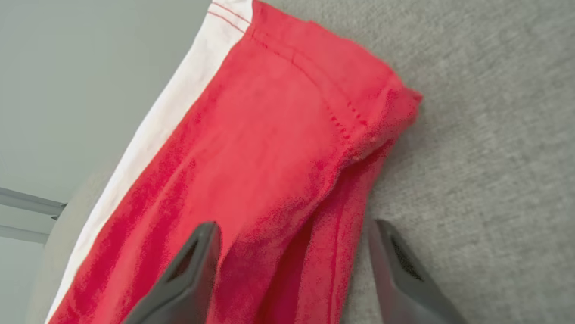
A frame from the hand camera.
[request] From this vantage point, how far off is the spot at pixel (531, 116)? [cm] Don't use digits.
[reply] Nine centimetres.
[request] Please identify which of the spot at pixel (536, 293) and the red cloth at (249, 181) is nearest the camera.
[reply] The spot at pixel (536, 293).
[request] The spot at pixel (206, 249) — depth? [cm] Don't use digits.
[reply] Nine centimetres.
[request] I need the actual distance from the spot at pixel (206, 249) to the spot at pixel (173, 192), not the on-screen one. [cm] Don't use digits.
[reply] Nine centimetres.
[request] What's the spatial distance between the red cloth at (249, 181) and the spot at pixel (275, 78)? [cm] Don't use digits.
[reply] Five centimetres.
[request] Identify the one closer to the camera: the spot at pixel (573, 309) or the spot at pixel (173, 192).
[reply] The spot at pixel (573, 309).
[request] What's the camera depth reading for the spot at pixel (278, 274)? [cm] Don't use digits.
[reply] Twelve centimetres.
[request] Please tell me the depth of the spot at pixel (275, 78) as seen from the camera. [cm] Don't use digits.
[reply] Sixteen centimetres.
